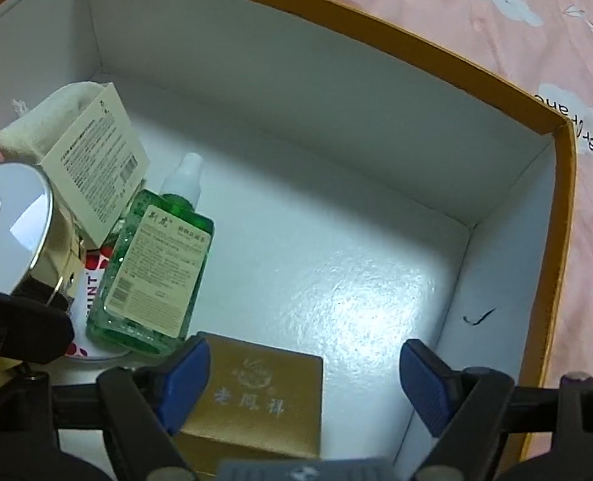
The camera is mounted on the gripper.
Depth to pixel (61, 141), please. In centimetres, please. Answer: 19
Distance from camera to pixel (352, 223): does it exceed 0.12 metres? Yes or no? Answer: Yes
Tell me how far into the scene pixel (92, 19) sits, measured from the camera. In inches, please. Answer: 10
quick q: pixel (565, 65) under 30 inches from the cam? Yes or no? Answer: Yes
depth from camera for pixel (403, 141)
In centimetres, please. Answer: 25
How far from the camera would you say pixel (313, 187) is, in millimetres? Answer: 278
